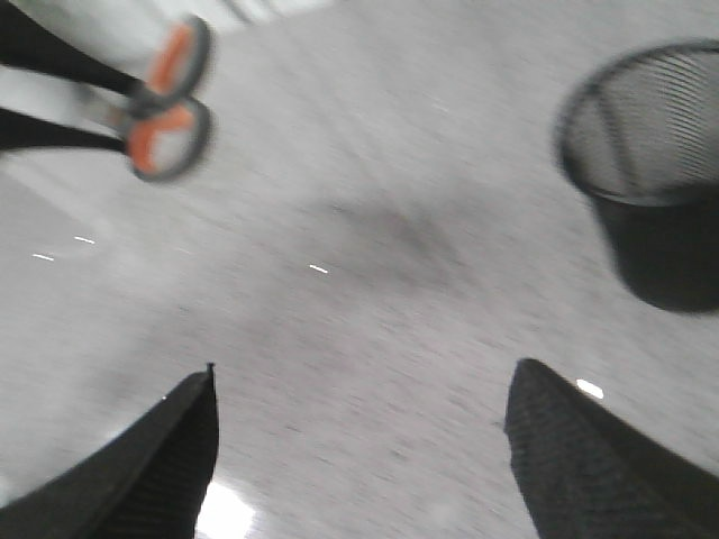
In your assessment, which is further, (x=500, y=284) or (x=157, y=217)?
(x=157, y=217)

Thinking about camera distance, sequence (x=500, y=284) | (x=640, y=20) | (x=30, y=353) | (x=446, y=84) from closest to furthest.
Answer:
(x=500, y=284) → (x=640, y=20) → (x=446, y=84) → (x=30, y=353)

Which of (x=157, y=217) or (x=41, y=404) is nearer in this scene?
(x=41, y=404)

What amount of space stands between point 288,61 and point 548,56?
33.5 cm

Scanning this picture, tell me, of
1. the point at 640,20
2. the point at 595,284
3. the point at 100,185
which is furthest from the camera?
the point at 100,185

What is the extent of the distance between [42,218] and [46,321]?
24.0cm

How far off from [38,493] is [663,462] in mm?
83

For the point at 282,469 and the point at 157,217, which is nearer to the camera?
the point at 282,469

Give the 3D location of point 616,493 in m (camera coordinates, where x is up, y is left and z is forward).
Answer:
(-0.030, -0.032, 0.071)

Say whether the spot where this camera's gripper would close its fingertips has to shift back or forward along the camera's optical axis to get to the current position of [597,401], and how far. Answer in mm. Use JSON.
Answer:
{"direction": "forward", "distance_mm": 158}

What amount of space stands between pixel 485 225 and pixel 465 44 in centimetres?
20.8

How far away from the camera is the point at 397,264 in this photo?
1.288ft

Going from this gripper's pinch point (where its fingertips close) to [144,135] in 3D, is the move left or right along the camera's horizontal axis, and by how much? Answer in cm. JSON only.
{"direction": "left", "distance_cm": 12.1}

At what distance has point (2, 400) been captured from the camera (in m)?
0.580

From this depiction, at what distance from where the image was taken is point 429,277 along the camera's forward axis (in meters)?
0.372

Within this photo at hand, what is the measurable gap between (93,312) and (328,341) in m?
0.319

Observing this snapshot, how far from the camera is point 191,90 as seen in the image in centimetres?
28.3

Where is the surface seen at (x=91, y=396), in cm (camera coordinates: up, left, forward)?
(-12.5, 24.5, 50.0)

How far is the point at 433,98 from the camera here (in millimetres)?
476

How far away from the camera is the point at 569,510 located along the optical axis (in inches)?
3.44

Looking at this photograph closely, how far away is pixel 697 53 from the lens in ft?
0.797

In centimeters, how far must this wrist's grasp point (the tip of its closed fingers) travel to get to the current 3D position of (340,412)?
24.2

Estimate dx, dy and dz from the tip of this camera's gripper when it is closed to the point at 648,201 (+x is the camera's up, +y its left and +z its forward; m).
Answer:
(0.054, -0.110, 0.097)

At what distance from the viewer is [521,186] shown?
37.3 cm

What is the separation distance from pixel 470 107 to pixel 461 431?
0.261 meters

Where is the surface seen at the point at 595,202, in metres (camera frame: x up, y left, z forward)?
(0.024, -0.100, 0.237)

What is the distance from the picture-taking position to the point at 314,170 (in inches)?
20.05
